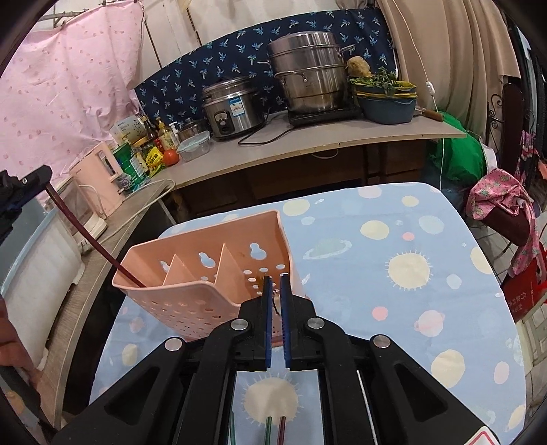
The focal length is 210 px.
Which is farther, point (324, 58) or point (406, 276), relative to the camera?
point (324, 58)

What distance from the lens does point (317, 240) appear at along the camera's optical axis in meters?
0.33

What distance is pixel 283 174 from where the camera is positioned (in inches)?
28.12

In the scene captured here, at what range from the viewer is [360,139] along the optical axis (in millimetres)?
530

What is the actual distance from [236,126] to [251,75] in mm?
376

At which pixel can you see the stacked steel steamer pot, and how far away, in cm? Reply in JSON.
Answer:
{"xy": [309, 70], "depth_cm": 55.7}

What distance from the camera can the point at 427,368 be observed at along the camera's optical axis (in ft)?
0.47

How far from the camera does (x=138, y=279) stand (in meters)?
0.21

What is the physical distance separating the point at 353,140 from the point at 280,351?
0.55 metres

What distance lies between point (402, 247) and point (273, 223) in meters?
0.21

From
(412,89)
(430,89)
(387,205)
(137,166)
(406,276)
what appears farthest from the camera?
(137,166)

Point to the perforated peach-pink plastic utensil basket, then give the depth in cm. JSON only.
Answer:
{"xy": [204, 274], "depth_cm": 22.9}

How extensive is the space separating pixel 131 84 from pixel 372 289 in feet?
4.73

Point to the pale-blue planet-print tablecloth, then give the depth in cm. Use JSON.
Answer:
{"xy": [410, 274], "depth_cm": 23.5}

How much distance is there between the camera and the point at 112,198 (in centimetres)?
59.0

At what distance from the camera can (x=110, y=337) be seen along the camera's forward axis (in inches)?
11.31

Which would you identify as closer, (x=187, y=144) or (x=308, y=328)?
(x=308, y=328)

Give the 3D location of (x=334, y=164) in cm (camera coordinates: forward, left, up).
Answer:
(68.7, -20.7, 22.6)

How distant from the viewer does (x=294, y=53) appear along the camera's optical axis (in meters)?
0.53

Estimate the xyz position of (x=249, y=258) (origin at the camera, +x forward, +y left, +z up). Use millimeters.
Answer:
(211, 25, -29)
